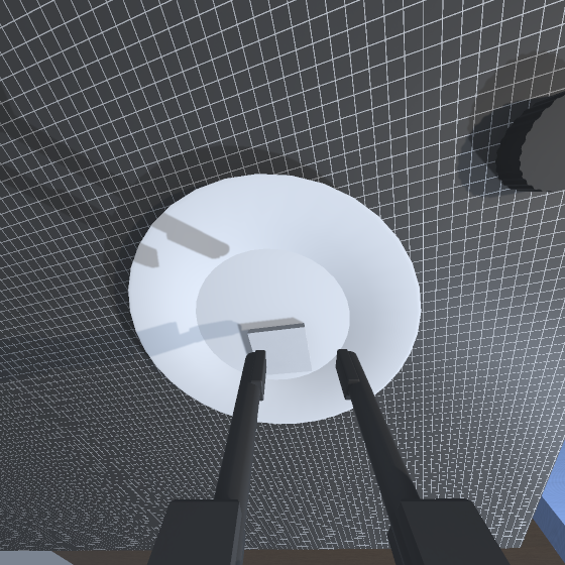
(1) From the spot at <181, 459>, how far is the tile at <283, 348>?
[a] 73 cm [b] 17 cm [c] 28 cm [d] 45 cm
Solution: [c] 28 cm
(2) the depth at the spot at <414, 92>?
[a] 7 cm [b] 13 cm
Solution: [b] 13 cm
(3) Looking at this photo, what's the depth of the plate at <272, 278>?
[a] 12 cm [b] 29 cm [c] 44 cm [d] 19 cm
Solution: [d] 19 cm
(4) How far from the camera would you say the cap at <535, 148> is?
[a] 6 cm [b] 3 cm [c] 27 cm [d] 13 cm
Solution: [d] 13 cm
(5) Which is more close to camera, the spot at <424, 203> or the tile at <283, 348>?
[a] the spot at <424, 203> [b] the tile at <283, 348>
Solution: [a] the spot at <424, 203>
